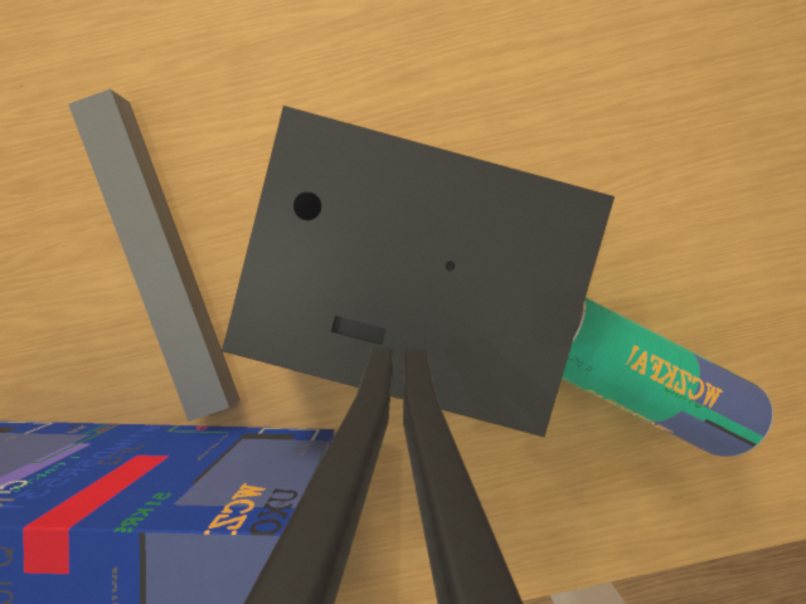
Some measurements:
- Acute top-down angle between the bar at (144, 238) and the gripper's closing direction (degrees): 68
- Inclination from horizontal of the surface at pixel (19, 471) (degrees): 90
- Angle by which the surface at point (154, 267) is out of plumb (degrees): 90
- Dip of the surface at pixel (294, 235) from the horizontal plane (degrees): 0
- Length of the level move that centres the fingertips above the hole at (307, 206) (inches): 3
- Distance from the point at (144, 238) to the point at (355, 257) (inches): 6
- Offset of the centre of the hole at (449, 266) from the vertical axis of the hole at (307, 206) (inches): 3
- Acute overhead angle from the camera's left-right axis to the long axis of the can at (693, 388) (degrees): 27
